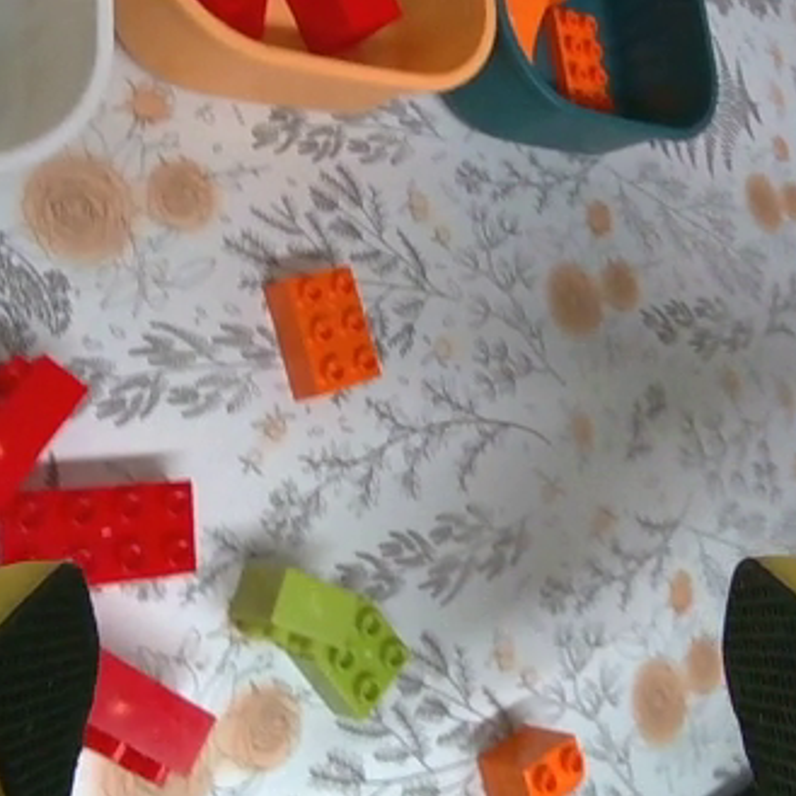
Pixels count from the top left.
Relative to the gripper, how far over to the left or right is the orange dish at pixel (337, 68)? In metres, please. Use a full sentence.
The left/right displacement of the orange dish at pixel (337, 68) relative to the tool tip is 0.022 m left.
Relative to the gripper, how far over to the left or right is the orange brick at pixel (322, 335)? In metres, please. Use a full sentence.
The left/right displacement of the orange brick at pixel (322, 335) relative to the tool tip is 0.029 m left.
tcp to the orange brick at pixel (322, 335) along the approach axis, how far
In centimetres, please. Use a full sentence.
The approach depth from the fingertips to the orange brick at pixel (322, 335) is about 25.0 cm.
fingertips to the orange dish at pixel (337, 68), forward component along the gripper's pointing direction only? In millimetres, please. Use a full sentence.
Along the tool axis, the orange dish at pixel (337, 68) sits beyond the tool tip by 271 mm.
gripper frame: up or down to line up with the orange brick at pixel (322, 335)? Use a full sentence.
In the gripper's own frame, the vertical direction toward the orange brick at pixel (322, 335) is down.
